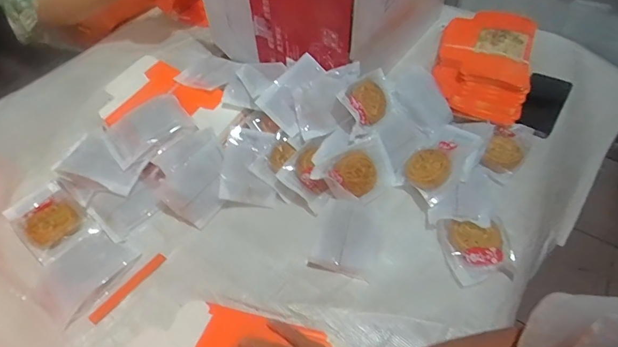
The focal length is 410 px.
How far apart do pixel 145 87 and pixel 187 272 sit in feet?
1.19

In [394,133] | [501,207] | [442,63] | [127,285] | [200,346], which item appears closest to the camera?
[200,346]

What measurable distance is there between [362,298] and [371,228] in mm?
108

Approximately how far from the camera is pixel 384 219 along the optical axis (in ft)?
2.07

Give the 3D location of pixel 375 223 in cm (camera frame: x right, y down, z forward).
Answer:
(10.2, 7.6, 62.3)

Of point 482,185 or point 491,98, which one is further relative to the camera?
point 491,98

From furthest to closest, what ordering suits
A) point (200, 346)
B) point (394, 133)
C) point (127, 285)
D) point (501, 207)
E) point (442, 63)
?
1. point (442, 63)
2. point (394, 133)
3. point (501, 207)
4. point (127, 285)
5. point (200, 346)

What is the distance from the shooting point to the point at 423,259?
598mm

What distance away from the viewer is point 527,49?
0.80 meters

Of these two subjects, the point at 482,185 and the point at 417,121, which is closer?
the point at 482,185

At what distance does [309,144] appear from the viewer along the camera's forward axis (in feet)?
2.20

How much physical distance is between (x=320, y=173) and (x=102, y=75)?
0.53 m

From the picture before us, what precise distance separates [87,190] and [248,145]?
0.878ft

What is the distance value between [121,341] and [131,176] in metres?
0.24

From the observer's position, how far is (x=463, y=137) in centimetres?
66.2

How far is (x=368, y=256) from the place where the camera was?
59.0 centimetres

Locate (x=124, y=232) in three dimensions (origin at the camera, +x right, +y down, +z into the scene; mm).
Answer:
(-277, 89, 617)

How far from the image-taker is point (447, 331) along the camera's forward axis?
0.52 meters

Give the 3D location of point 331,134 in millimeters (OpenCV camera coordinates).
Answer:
(37, -64, 667)

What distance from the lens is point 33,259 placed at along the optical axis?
58.9cm

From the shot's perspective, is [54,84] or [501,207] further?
[54,84]

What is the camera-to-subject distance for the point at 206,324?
0.53 m

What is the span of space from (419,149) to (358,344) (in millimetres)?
327
